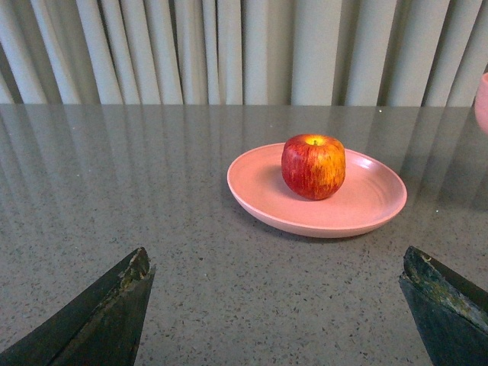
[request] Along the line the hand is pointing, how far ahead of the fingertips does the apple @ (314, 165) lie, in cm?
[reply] 19.7 cm
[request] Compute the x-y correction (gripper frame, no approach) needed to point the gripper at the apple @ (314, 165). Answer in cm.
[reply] 6.2 cm right, then 6.4 cm down
